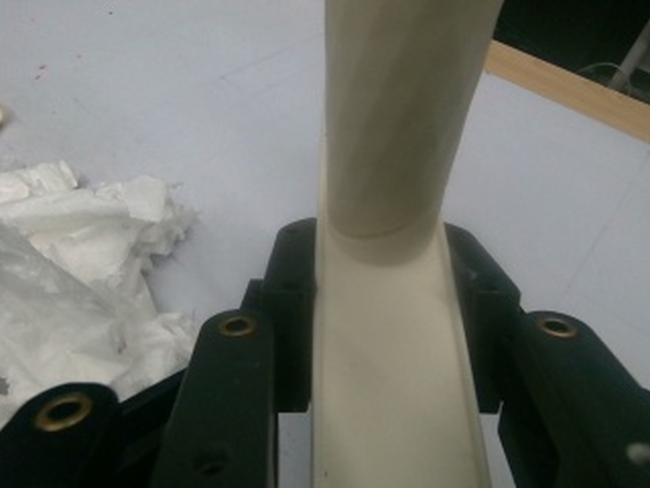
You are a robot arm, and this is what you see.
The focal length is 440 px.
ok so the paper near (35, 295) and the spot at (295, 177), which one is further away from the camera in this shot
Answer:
The spot at (295, 177) is further away.
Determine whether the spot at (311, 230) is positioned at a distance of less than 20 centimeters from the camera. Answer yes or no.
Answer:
yes
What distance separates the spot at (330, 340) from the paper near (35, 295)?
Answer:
The distance is about 10 centimeters.
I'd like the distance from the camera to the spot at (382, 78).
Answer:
7 centimeters.
